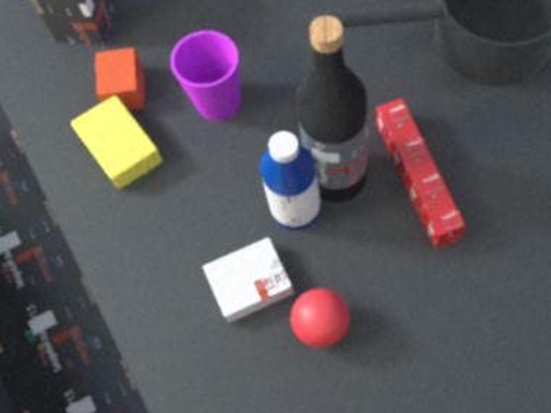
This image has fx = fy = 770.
| camera range to the box located at column 419, row 173 | 37.0 inches |
| camera-to-spot at column 49, row 224 distance | 69.5 inches |
| farther one between the bottle located at column 333, row 114 and the spot at column 441, row 27 | The spot at column 441, row 27 |
| the spot at column 132, row 92 observed depth | 40.8 inches |
| the spot at column 107, row 69 depth (from camera) | 41.3 inches |
